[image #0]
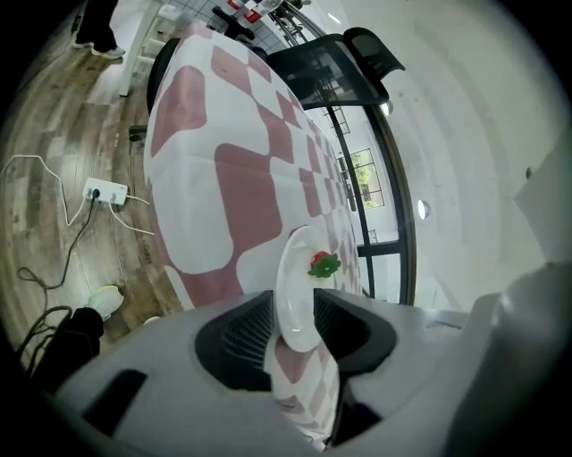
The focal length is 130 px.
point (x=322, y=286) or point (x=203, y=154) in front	point (x=203, y=154)
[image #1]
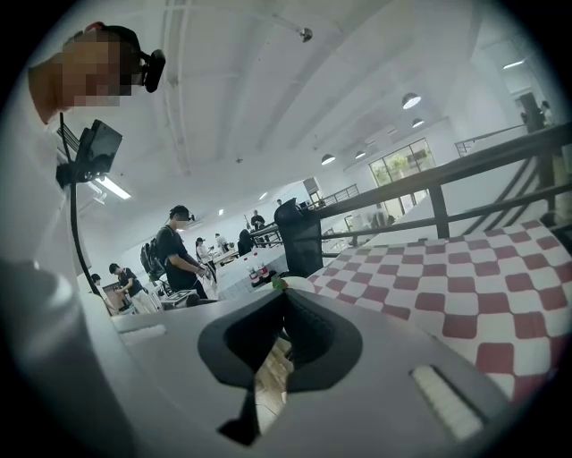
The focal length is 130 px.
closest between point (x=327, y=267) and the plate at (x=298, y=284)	the plate at (x=298, y=284)
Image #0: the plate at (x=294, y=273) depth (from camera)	0.16 meters
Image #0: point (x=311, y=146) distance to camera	0.30 meters
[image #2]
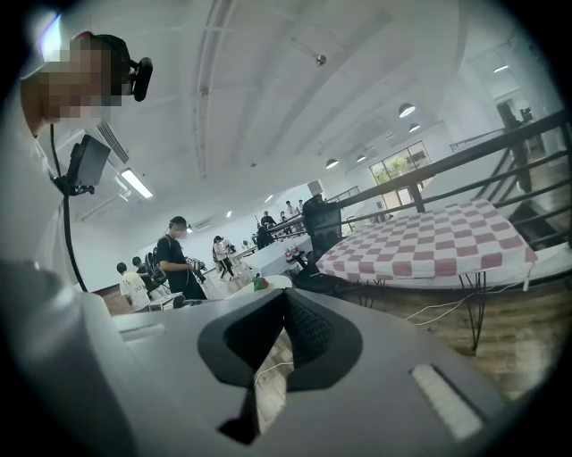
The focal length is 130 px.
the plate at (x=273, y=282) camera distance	0.35 meters
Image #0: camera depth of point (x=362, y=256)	0.71 meters
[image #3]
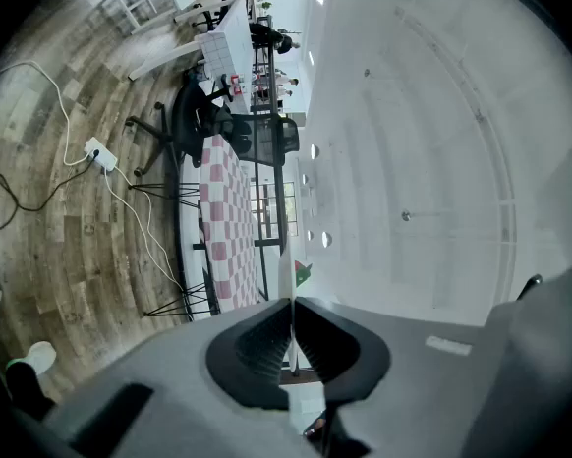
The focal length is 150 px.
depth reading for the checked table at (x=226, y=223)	0.73 meters
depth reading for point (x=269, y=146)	1.22 meters
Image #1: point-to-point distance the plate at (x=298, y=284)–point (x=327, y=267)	0.52 meters
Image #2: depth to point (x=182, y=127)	2.00 meters
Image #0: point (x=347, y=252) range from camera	0.43 meters
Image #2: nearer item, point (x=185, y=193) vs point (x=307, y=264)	point (x=307, y=264)
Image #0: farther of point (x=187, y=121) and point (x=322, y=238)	point (x=322, y=238)
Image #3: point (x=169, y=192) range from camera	1.21 meters
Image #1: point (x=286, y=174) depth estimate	5.34 meters
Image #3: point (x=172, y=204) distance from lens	1.25 meters
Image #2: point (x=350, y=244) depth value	0.98 meters
